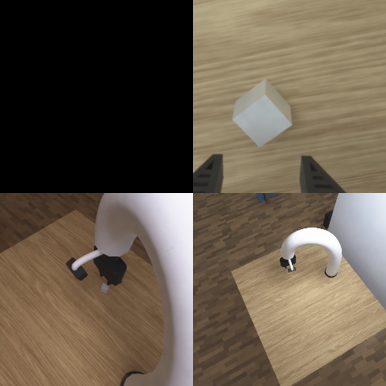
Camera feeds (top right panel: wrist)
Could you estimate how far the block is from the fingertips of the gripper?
50 mm.

